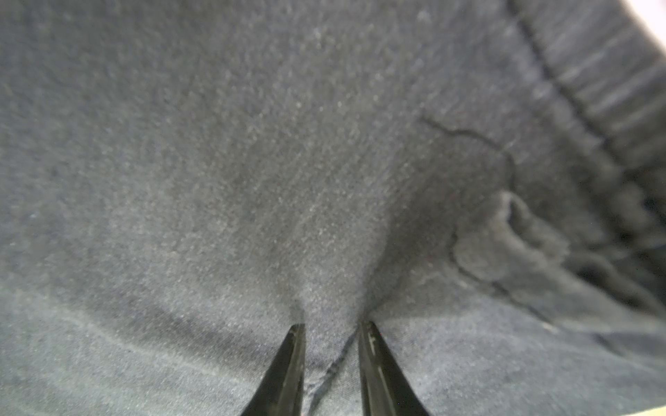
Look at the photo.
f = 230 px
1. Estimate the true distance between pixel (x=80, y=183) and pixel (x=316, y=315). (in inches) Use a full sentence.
Measured in 3D, the distance from pixel (x=80, y=183) to pixel (x=316, y=315) is 3 inches.
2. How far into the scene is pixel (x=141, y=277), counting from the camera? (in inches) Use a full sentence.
The z-distance from the camera to pixel (x=141, y=277) is 3 inches.
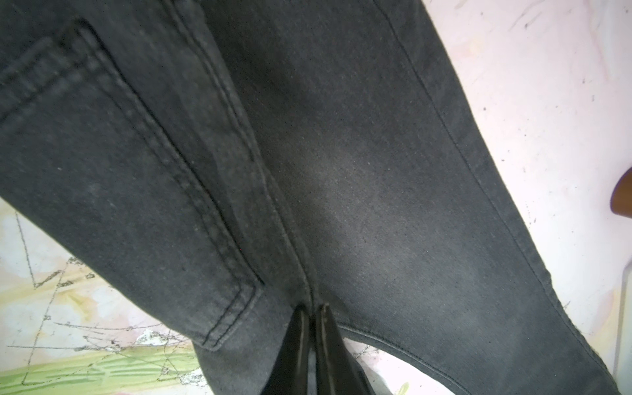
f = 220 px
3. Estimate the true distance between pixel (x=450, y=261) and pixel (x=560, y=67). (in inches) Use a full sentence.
Measured in 3D, the distance from pixel (x=450, y=261) to pixel (x=560, y=67) is 7 inches.
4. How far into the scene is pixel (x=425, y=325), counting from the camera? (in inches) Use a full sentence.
The z-distance from the camera to pixel (x=425, y=325) is 9 inches.
